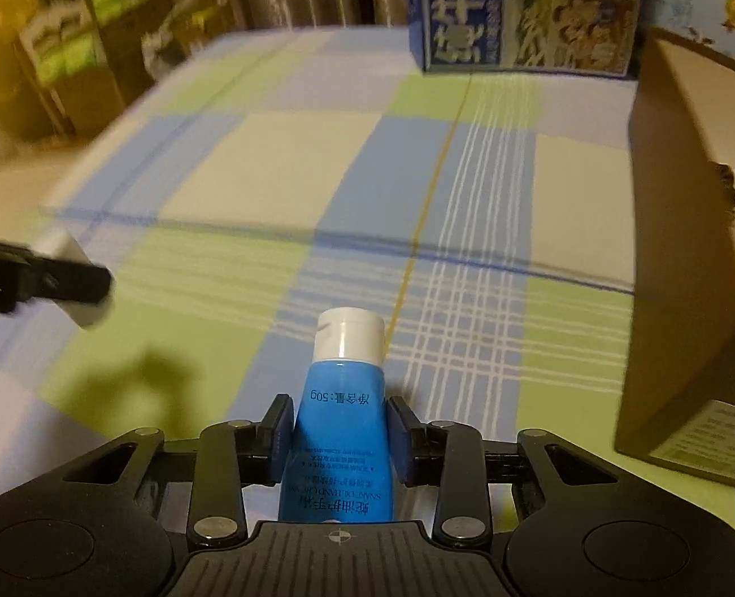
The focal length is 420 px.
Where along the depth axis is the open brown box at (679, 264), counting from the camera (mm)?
~160 mm

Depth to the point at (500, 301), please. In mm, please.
~242 mm

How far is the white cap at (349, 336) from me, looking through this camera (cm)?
~14.6 cm

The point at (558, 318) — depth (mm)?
~231 mm

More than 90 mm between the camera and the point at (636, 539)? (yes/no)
No

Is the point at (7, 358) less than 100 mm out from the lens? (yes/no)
No

